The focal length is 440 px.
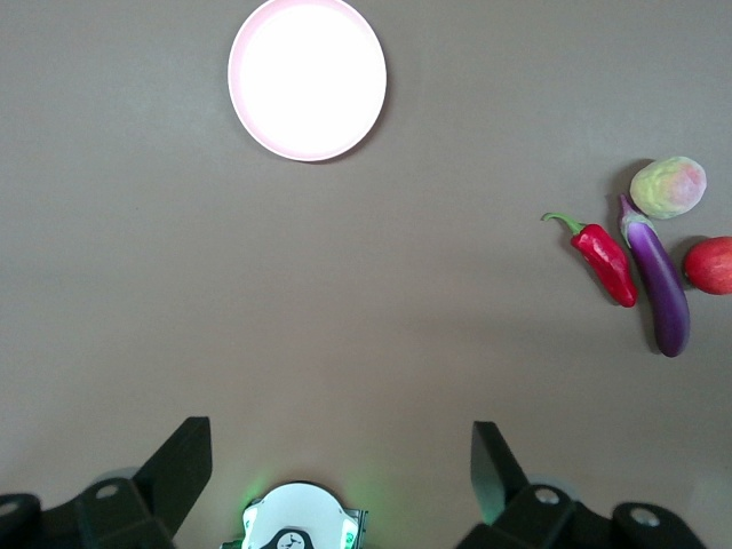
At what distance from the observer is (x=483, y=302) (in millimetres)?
640

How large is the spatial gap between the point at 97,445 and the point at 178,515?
0.731 metres

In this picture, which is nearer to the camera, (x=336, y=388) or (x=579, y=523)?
(x=579, y=523)

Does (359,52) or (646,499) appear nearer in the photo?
(359,52)

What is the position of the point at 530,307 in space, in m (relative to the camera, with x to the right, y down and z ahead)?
(0.232, 0.040, 0.640)

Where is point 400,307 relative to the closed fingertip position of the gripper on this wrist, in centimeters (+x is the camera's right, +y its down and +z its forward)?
(5.6, -2.2, 48.0)

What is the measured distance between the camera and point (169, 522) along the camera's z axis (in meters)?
0.119

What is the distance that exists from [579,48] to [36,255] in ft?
2.623

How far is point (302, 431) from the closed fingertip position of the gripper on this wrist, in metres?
0.569

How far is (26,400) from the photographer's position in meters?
0.696

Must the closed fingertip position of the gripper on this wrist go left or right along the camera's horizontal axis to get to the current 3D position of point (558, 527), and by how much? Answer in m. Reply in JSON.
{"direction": "right", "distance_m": 0.051}

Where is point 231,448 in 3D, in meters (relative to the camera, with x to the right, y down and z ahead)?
(-0.222, 0.272, 0.708)

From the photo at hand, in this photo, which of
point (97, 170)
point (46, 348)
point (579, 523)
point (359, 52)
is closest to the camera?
point (579, 523)

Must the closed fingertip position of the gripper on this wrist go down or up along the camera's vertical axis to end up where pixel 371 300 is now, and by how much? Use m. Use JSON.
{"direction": "up", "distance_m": 0.032}

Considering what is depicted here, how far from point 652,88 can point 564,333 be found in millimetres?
345

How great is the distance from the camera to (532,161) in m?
0.592

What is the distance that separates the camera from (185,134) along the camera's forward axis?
1.951 feet

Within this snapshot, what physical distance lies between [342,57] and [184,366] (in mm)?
497

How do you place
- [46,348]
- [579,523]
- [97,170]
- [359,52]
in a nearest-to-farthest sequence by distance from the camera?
1. [579,523]
2. [359,52]
3. [97,170]
4. [46,348]

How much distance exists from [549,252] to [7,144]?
76.4 centimetres

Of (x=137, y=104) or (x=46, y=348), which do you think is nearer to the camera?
(x=137, y=104)

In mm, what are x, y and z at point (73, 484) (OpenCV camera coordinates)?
(-492, 341, 730)

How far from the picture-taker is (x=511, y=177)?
59.8 centimetres

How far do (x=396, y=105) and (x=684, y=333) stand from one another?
0.505 meters

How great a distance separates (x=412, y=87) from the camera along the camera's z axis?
0.573 m

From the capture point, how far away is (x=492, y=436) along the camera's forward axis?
135 millimetres

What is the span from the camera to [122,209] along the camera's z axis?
2.038ft
